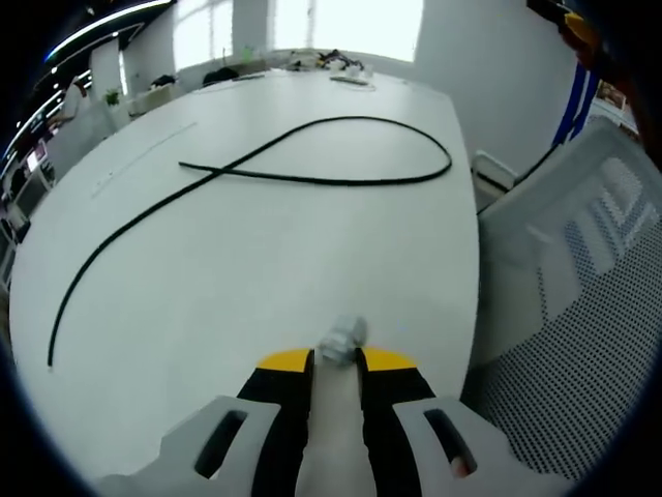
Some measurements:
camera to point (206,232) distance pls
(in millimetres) 171
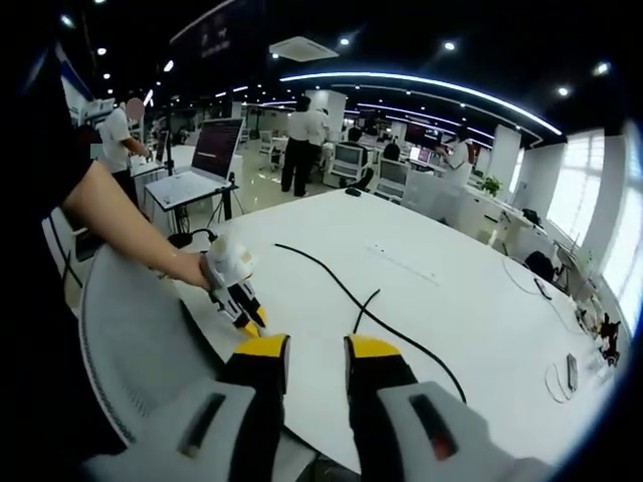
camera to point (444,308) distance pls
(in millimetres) 487
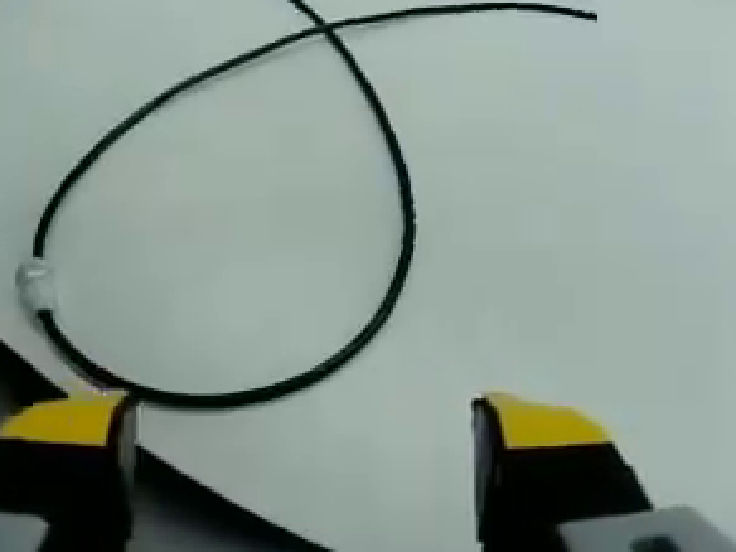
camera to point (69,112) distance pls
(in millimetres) 346
